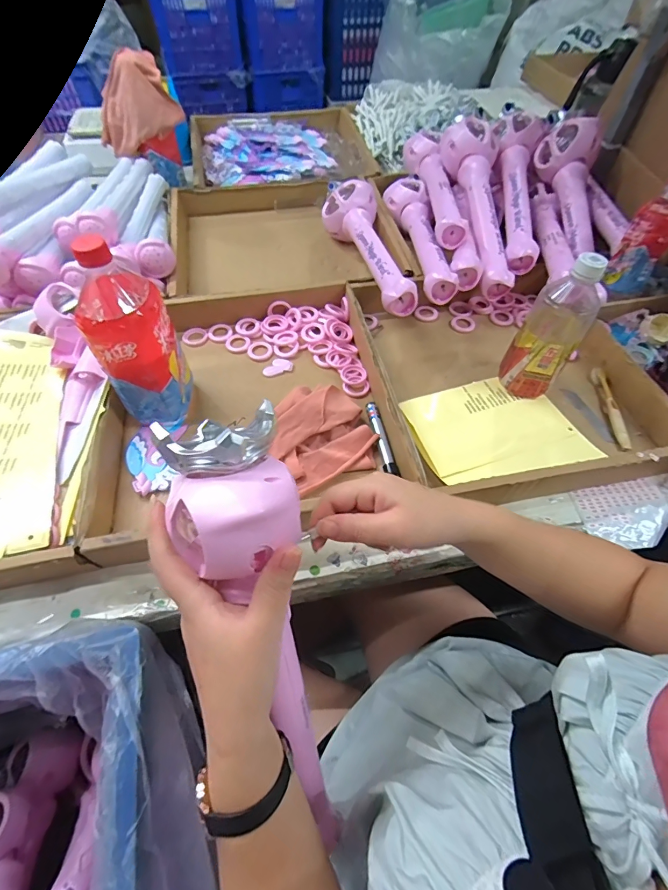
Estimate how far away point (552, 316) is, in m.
0.467
